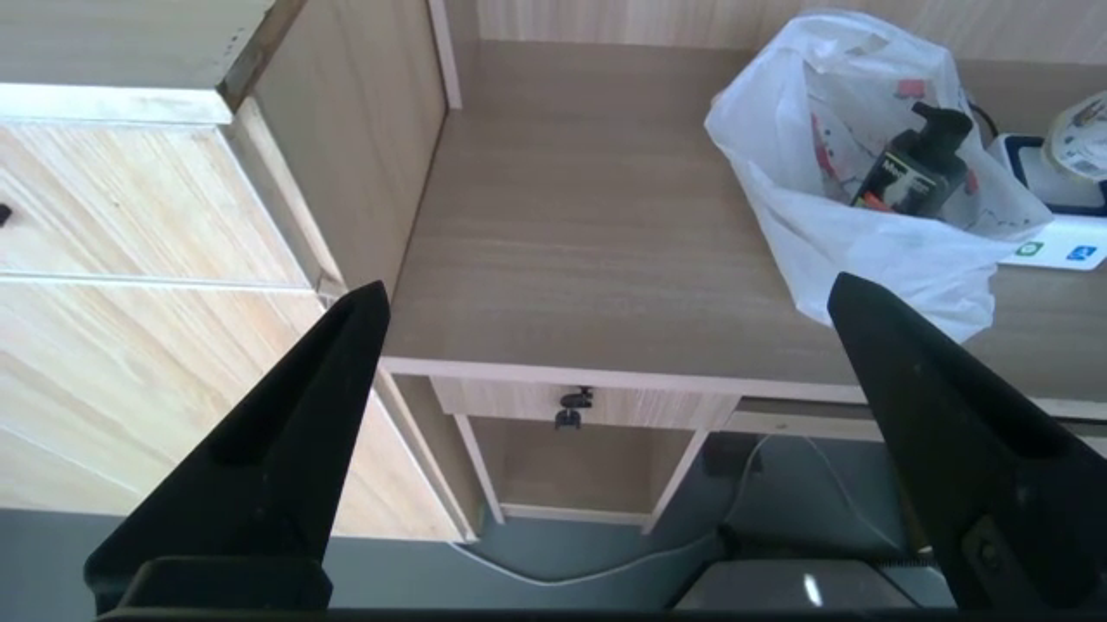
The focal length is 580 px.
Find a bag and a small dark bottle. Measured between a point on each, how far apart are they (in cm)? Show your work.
Bag: at (808, 113), depth ≈ 57.3 cm
Small dark bottle: at (917, 175), depth ≈ 45.9 cm
Difference in the image plane ≈ 9.8 cm
Depth difference = 57.3 - 45.9 = 11.4 cm
Straight-line distance = sqrt(difference in the image plane^2 + depth difference^2) = sqrt(9.8^2 + 11.4^2) = 15.0 cm
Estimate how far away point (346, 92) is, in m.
0.382
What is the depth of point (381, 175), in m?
0.459
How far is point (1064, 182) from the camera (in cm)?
49.8
